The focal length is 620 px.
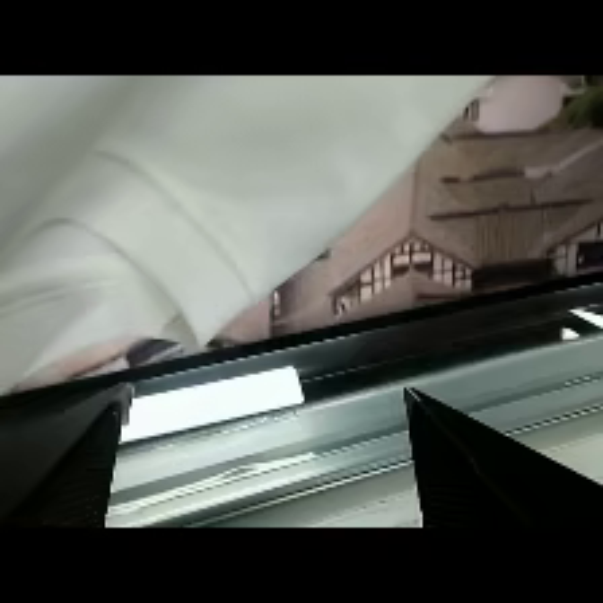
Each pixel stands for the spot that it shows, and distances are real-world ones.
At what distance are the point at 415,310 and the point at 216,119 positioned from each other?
0.319ft

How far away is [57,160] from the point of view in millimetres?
165

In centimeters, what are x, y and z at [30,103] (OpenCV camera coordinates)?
(-5.9, -5.9, 15.9)

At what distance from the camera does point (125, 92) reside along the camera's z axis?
164mm

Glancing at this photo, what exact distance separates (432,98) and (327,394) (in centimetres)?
10.3

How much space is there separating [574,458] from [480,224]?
0.411 feet

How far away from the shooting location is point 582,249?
23.1cm

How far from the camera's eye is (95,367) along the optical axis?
0.190 meters

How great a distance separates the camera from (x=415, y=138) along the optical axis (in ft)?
0.629

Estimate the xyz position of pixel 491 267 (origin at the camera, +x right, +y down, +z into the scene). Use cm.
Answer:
(8.2, -2.4, 22.2)

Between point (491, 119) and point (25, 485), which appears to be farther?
point (491, 119)

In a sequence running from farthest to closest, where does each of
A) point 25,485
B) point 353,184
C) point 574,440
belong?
point 574,440
point 353,184
point 25,485

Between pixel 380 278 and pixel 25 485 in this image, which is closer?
pixel 25 485

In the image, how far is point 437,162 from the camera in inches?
7.85

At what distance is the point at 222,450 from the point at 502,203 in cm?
12.9

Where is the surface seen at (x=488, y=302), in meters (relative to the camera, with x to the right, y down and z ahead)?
(0.083, -0.012, 0.227)

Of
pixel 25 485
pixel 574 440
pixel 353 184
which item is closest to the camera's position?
pixel 25 485

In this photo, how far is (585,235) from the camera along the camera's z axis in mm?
229

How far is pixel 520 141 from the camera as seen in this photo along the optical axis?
0.675 ft

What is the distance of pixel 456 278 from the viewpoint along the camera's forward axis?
8.63 inches

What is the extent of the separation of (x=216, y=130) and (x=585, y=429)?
0.203m

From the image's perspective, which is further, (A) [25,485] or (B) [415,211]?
(B) [415,211]

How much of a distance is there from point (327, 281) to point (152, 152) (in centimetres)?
7.0
